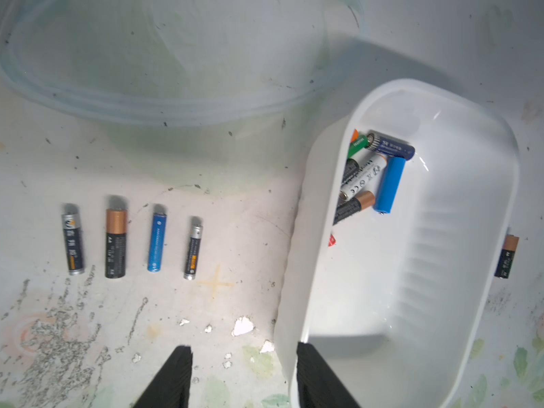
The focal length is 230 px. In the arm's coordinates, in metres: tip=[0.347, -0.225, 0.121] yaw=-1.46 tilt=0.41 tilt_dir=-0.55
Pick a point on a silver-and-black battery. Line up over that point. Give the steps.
Silver-and-black battery: pixel (195, 234)
Going straight down, the gripper lands at: (212, 258)
Error right in the image: about -0.015 m
Error up in the image: about 0.023 m
Image right, in the arm's axes = (cos(yaw), sin(yaw)) = (cos(-1.46), sin(-1.46)) = (0.111, -0.994)
Image up, in the arm's axes = (-sin(yaw), cos(yaw)) = (0.994, 0.111)
Move = error right * image right + error up * image up = -0.015 * (0.111, -0.994) + 0.023 * (0.994, 0.111) = (0.021, 0.017) m
Target = tip + move = (0.347, -0.225) + (0.021, 0.017) = (0.368, -0.208) m
Distance to move = sqrt(0.021^2 + 0.017^2) = 0.027 m
Lined up before moving (within 0.02 m)? 0.027 >= 0.02, so no
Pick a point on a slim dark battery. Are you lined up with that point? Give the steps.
Slim dark battery: pixel (116, 216)
Going straight down, the gripper lands at: (212, 258)
Error right in the image: about -0.070 m
Error up in the image: about 0.039 m
Image right, in the arm's axes = (cos(yaw), sin(yaw)) = (cos(-1.46), sin(-1.46)) = (0.111, -0.994)
Image up, in the arm's axes = (-sin(yaw), cos(yaw)) = (0.994, 0.111)
Move = error right * image right + error up * image up = -0.070 * (0.111, -0.994) + 0.039 * (0.994, 0.111) = (0.031, 0.074) m
Target = tip + move = (0.347, -0.225) + (0.031, 0.074) = (0.378, -0.151) m
Distance to move = sqrt(0.031^2 + 0.074^2) = 0.080 m
Lined up (within 0.02 m)? 0.080 >= 0.02, so no
